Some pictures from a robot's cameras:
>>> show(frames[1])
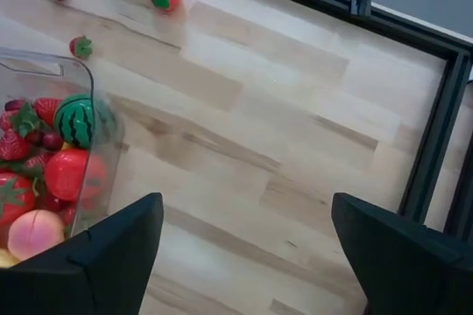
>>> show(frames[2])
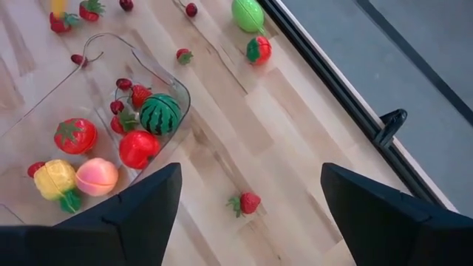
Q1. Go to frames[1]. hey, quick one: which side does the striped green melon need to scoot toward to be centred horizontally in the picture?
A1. right

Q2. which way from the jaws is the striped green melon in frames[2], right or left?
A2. left

